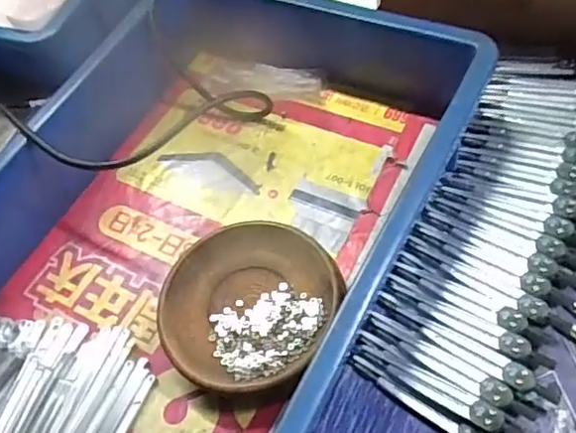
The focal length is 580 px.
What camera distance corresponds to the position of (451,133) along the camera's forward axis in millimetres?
360

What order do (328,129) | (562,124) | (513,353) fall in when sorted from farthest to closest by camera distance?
(328,129) → (562,124) → (513,353)

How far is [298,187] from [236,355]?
142 millimetres

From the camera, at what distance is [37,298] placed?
0.439 meters

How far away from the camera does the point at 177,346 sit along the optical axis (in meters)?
0.366

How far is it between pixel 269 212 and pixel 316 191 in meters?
0.039

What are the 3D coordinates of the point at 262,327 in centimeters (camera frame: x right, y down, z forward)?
(-1.6, 7.0, 37.0)

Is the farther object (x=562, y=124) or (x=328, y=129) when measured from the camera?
(x=328, y=129)

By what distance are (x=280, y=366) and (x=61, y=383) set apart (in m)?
0.144

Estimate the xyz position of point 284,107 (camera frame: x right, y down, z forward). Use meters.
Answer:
(-0.003, -0.091, 0.490)

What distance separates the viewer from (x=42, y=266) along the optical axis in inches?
17.75

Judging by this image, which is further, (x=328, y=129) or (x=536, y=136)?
(x=328, y=129)

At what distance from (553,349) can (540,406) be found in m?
0.037

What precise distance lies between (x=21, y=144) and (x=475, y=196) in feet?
1.061

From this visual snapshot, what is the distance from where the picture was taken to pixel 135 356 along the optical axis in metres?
0.393

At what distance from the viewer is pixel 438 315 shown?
37.0 cm

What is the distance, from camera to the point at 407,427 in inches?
13.62

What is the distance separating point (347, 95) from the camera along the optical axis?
0.484 m

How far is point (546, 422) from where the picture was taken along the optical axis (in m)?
0.331

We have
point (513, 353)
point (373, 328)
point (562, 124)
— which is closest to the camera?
point (513, 353)

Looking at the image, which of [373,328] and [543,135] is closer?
[373,328]

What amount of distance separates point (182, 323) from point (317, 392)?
118 millimetres

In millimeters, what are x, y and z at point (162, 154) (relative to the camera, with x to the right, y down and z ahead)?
(-103, -51, 485)
